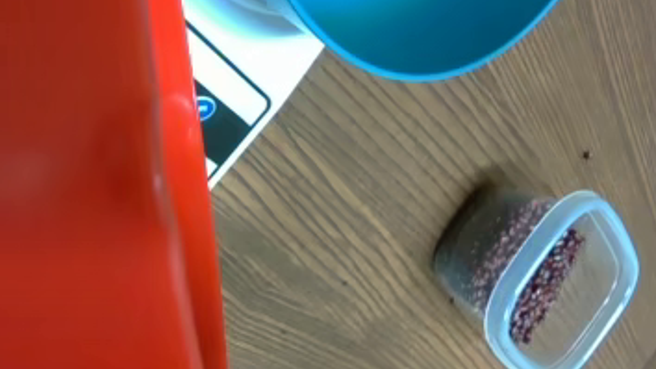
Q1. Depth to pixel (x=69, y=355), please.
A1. 6.4 centimeters

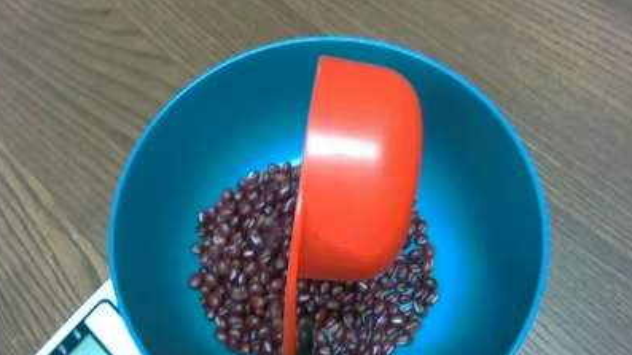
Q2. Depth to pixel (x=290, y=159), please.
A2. 27.6 centimeters

